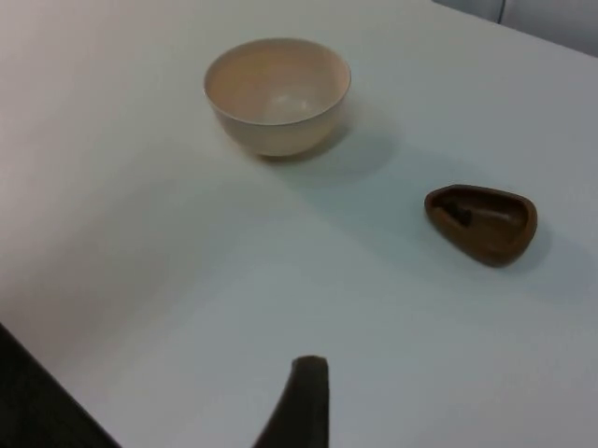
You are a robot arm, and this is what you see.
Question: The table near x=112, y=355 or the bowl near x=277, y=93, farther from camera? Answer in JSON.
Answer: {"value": "bowl"}

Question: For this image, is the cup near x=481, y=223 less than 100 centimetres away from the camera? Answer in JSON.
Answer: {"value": true}

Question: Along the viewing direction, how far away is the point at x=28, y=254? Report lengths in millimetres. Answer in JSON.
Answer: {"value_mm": 506}

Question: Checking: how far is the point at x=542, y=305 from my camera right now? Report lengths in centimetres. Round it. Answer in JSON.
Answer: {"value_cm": 46}

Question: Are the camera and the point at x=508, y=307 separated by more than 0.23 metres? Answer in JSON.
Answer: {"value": true}

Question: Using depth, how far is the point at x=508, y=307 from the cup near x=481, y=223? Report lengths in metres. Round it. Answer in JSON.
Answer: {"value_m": 0.09}

